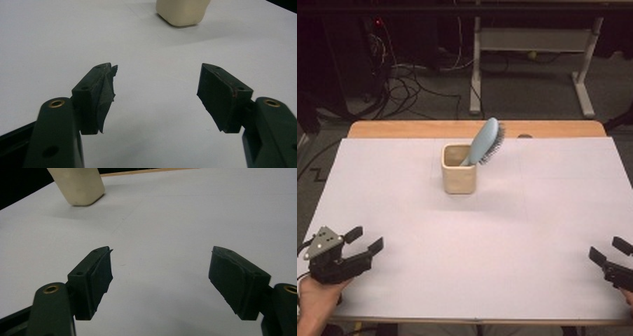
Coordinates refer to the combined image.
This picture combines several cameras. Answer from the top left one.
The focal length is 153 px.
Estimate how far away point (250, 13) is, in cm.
42.8
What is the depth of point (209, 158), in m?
0.135
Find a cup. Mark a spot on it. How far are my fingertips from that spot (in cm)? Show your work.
Where the fingertips would meet: at (155, 77), depth ≈ 10.8 cm
Cup: at (182, 12), depth ≈ 26.8 cm
Ahead = object depth − fingertip depth = 26.8 − 10.8 = 16.0 cm
Right of the fingertips ≈ 5.5 cm
Down from the fingertips ≈ -12.3 cm
Distance = √(ahead² + right² + down²) = √(16.0² + 5.5² + (-12.3)²) = 20.9 cm
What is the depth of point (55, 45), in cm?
20.7
